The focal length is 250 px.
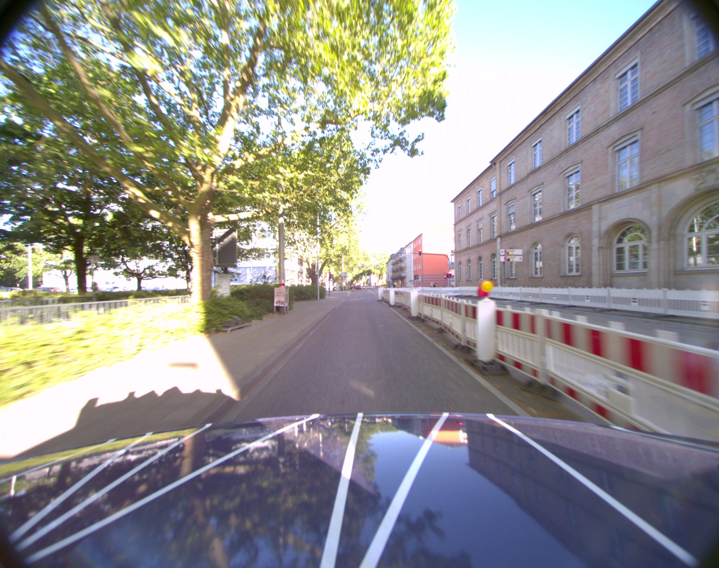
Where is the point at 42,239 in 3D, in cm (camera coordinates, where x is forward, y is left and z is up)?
(1281, 1613, 239)

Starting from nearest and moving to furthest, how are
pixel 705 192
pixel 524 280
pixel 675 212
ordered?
pixel 705 192 → pixel 675 212 → pixel 524 280

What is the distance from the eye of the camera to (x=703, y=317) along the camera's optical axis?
8516 millimetres

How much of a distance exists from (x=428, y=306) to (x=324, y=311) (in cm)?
729

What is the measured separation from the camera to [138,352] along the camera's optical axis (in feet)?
16.4

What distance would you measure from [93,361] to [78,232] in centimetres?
1420

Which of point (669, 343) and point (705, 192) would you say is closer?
point (669, 343)

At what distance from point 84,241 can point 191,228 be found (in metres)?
13.0

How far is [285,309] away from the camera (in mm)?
11756

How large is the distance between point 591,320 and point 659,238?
5031mm

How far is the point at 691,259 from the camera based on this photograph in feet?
35.4

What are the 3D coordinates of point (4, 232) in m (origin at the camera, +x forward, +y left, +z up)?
(12.16, 17.15, 2.60)

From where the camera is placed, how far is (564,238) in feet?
55.3

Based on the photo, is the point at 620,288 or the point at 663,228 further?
the point at 620,288

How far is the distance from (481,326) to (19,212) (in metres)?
19.8

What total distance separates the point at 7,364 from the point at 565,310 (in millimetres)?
18524

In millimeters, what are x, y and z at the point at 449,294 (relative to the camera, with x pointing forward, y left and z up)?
(29483, -10355, -864)

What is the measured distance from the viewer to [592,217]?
14817mm

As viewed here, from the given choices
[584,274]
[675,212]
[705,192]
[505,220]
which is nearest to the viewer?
[705,192]

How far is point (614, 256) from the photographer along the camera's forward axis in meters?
14.0

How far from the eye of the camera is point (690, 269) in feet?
35.3

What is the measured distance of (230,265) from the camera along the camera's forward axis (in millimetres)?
10360

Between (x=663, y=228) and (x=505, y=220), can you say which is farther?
(x=505, y=220)
